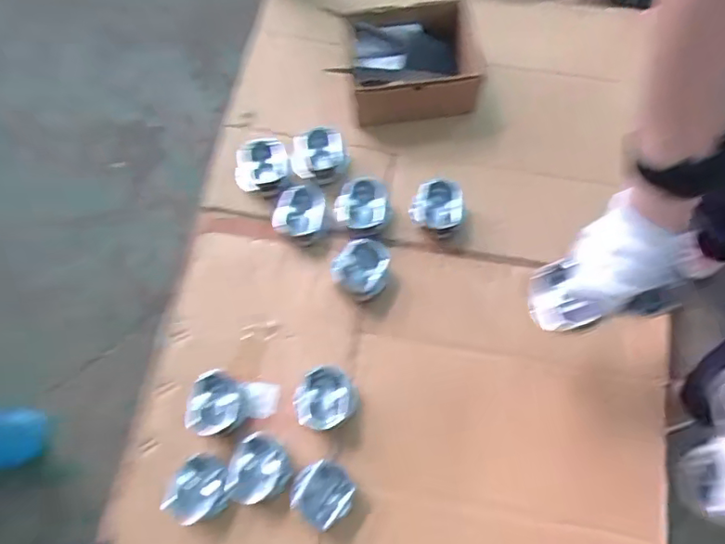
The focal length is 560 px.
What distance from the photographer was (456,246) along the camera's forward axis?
83.5 cm

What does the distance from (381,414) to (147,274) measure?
0.527m

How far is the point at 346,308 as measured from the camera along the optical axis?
2.658 feet

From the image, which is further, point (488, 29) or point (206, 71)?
point (206, 71)

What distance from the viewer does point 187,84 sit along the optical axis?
3.786 feet

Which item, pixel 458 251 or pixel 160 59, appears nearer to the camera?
pixel 458 251

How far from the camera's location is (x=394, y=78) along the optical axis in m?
0.846

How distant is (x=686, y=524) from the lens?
3.027ft

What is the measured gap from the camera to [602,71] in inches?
34.29

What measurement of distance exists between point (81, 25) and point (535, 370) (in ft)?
3.651

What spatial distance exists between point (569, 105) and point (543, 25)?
14.8 cm

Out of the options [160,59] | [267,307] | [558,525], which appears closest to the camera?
[558,525]

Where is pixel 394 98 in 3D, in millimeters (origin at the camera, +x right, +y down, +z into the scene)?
(47, -256, 833)

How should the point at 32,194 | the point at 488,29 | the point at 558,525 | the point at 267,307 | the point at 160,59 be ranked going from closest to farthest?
the point at 558,525 → the point at 267,307 → the point at 488,29 → the point at 32,194 → the point at 160,59

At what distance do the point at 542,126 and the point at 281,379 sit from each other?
0.544 metres

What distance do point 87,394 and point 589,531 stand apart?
800mm

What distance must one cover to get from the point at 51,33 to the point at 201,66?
31.6 cm

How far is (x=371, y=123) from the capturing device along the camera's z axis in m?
0.881

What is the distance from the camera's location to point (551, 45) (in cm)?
89.0

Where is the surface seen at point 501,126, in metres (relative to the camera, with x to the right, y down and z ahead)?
(0.216, -0.225, 0.874)

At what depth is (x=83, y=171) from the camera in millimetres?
1053

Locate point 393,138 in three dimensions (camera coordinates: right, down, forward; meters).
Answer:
(0.048, -0.209, 0.884)

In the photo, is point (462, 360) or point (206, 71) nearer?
point (462, 360)
